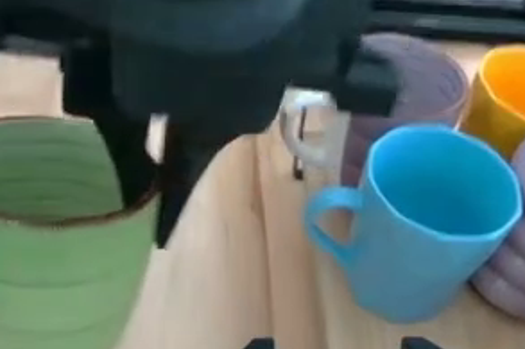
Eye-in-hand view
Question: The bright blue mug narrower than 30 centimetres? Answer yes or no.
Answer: yes

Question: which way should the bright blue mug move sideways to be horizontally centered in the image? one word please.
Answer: left

